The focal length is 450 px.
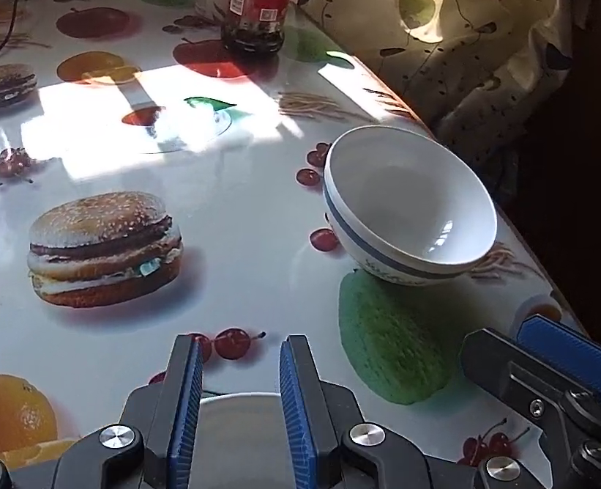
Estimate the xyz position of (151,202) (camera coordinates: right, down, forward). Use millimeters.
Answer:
(-96, -27, 279)

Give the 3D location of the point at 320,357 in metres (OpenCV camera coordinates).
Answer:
(0.012, 0.062, 0.243)

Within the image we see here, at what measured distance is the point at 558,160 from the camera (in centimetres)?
82.5

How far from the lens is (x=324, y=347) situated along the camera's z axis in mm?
247

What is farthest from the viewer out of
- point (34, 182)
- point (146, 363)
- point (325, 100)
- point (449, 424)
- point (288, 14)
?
point (288, 14)

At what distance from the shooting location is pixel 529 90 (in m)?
0.55

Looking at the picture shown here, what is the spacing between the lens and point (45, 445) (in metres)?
0.17

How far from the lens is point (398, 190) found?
294 millimetres

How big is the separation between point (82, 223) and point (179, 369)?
0.19m

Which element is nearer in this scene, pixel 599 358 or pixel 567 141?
pixel 599 358

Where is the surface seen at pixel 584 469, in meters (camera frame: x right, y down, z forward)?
(0.069, 0.052, 0.080)

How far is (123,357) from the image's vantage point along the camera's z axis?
212mm

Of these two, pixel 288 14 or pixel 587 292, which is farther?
pixel 587 292

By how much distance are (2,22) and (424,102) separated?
1.804 ft

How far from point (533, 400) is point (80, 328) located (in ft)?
0.69

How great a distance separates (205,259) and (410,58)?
0.45 meters

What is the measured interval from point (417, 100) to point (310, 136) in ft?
0.95

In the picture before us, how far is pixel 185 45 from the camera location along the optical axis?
1.364 feet

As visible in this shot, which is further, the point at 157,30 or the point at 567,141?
the point at 567,141

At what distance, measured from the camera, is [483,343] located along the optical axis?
14.2 centimetres

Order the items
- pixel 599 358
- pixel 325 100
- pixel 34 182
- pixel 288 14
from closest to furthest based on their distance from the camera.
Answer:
pixel 599 358
pixel 34 182
pixel 325 100
pixel 288 14

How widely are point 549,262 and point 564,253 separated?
0.04m

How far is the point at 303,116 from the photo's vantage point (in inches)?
14.93
